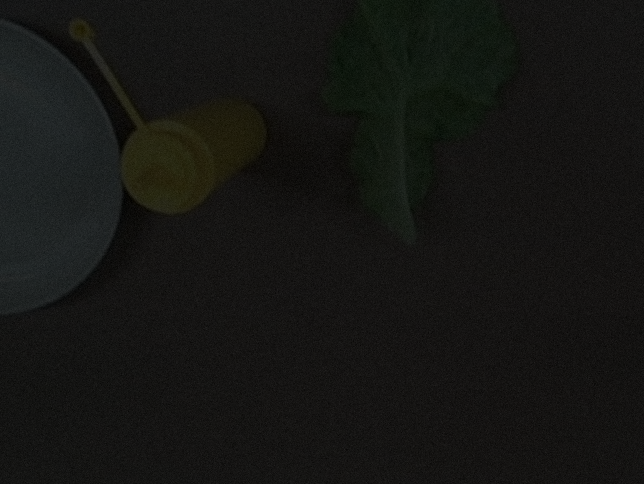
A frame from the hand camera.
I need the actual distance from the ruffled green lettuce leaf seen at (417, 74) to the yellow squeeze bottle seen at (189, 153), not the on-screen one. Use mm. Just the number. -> 169
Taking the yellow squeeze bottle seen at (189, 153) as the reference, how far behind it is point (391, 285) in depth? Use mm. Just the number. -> 157
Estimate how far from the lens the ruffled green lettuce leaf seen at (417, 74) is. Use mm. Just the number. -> 520
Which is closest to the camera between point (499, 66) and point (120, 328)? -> point (499, 66)
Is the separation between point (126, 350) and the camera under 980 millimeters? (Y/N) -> Y
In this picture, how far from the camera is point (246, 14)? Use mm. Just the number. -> 548
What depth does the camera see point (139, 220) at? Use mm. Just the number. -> 593
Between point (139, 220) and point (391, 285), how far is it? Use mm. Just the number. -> 178
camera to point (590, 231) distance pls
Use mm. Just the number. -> 550
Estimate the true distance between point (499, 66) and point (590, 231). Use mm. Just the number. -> 127
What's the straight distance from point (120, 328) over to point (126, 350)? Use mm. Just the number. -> 17
